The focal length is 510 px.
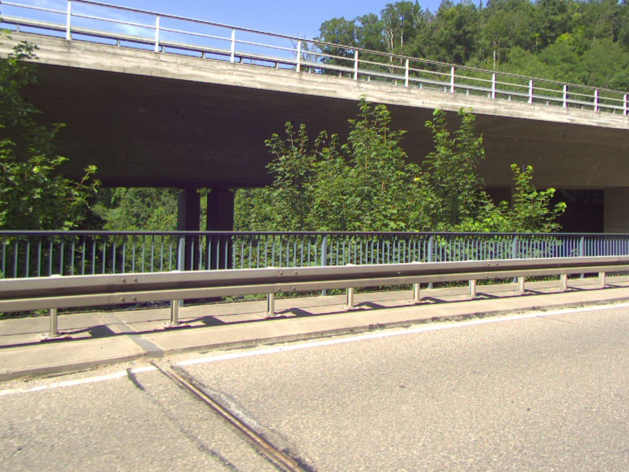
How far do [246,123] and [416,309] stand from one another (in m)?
14.2

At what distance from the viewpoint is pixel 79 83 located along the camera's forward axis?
14945 millimetres

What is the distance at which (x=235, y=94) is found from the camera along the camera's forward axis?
17431 millimetres

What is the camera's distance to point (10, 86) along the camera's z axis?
26.7 feet

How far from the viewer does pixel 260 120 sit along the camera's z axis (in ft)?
66.0

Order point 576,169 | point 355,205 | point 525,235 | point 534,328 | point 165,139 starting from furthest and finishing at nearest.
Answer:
point 576,169, point 165,139, point 525,235, point 355,205, point 534,328

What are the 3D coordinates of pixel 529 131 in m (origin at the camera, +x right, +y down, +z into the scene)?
(11.24, -5.34, 28.56)

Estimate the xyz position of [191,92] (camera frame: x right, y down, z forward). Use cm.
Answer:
(-413, -462, 1675)

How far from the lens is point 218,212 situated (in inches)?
1713

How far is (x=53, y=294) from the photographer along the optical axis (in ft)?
15.5

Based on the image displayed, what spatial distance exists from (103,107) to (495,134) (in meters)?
20.1

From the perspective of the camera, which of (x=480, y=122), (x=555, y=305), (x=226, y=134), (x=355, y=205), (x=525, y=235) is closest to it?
(x=555, y=305)

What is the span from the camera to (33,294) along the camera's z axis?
15.1 feet

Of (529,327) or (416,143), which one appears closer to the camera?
(529,327)

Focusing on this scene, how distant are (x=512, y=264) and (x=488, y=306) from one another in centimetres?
158

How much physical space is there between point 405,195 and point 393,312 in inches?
262

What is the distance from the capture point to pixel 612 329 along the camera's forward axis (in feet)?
23.5

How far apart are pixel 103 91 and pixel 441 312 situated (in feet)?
43.7

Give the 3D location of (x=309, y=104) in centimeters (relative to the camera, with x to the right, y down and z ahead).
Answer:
(-24, -482, 1958)

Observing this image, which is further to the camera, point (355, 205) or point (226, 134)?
point (226, 134)

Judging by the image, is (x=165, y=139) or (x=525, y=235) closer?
(x=525, y=235)

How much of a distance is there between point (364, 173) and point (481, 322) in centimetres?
527

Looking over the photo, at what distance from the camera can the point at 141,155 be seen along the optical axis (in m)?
18.1
